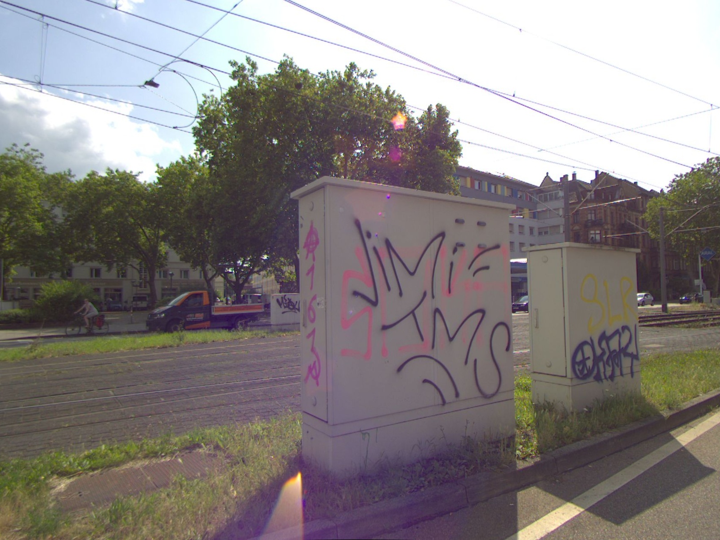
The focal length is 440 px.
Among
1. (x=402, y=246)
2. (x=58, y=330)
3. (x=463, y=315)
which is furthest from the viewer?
(x=58, y=330)

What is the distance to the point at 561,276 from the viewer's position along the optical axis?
15.7 ft

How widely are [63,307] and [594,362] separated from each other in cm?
2771

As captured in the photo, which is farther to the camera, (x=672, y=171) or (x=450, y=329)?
(x=672, y=171)

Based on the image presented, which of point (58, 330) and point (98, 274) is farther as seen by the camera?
point (98, 274)

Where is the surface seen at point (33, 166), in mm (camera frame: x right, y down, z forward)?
(-34961, -10626, 47779)

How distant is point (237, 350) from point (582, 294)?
8.28 meters

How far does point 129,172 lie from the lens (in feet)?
174

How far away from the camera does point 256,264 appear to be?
5940 cm

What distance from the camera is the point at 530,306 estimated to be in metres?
5.09

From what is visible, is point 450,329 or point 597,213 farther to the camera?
point 597,213

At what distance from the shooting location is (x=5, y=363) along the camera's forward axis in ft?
31.3

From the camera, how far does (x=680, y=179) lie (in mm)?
69868

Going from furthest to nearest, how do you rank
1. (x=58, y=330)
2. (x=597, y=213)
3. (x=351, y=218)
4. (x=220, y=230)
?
(x=597, y=213)
(x=220, y=230)
(x=58, y=330)
(x=351, y=218)

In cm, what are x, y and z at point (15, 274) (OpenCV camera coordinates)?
(-5044, 63, 6519)

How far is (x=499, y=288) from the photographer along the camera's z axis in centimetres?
417

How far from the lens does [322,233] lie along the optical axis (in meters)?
3.20

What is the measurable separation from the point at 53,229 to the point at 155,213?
11965 millimetres

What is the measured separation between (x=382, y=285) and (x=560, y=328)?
2.49 meters

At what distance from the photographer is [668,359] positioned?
8.04 metres

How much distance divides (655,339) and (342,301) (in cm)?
1147

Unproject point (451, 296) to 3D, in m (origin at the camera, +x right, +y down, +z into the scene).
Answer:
(0.80, 0.22, 3.84)

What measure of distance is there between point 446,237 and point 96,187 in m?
56.7
